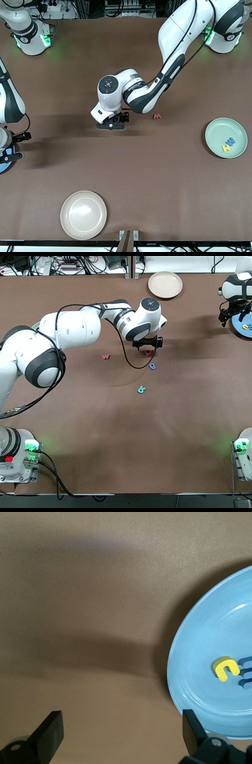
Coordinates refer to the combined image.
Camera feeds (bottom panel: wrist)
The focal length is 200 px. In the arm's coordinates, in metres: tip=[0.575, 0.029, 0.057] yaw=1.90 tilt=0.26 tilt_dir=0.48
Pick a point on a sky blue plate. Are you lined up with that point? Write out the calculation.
Sky blue plate: pixel (188, 659)
Going straight down, the gripper lands at: (123, 674)
Error right in the image ~ 0.067 m
Error up in the image ~ 0.019 m
Image right, in the arm's axes = (cos(yaw), sin(yaw)) = (cos(1.90), sin(1.90)) = (-0.323, 0.946)
Image up, in the arm's axes = (-sin(yaw), cos(yaw)) = (-0.946, -0.323)
Move = error right * image right + error up * image up = 0.067 * (-0.323, 0.946) + 0.019 * (-0.946, -0.323) = (-0.040, 0.057) m
Goal = tip + move = (0.575, 0.029) + (-0.040, 0.057) = (0.535, 0.086) m
Length of the move = sqrt((-0.040)**2 + 0.057**2) = 0.070 m
Lined up (within 0.02 m)? 0.070 >= 0.02, so no
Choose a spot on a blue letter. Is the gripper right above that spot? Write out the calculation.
Blue letter: pixel (251, 672)
Going straight down, the gripper lands at: (123, 674)
Error right in the image ~ 0.137 m
Error up in the image ~ 0.001 m
Image right, in the arm's axes = (cos(yaw), sin(yaw)) = (cos(1.90), sin(1.90)) = (-0.323, 0.946)
Image up, in the arm's axes = (-sin(yaw), cos(yaw)) = (-0.946, -0.323)
Move = error right * image right + error up * image up = 0.137 * (-0.323, 0.946) + 0.001 * (-0.946, -0.323) = (-0.045, 0.129) m
Goal = tip + move = (0.575, 0.029) + (-0.045, 0.129) = (0.530, 0.158) m
Length of the move = sqrt((-0.045)**2 + 0.129**2) = 0.137 m
Lined up (within 0.02 m)? 0.137 >= 0.02, so no
